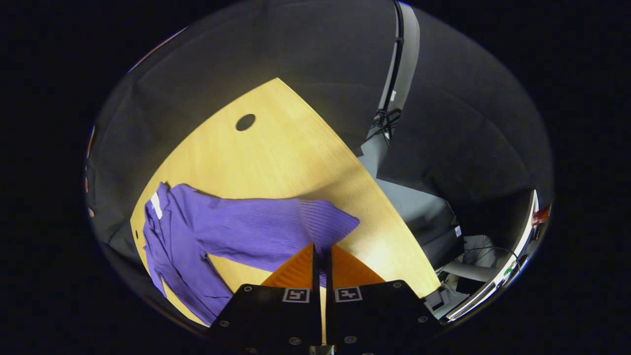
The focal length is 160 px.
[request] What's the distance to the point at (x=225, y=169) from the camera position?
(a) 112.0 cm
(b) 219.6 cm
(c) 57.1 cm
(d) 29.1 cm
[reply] d
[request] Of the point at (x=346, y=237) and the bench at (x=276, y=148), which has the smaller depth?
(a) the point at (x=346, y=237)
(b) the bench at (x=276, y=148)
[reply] a
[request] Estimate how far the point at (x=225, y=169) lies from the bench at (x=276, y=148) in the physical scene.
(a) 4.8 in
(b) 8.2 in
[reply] a
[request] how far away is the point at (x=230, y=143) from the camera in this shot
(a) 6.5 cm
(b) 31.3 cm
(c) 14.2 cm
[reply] b
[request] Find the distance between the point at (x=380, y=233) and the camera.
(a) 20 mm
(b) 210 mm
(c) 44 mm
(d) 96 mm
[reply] b
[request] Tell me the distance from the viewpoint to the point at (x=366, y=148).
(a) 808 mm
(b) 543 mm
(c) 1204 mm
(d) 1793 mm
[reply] c
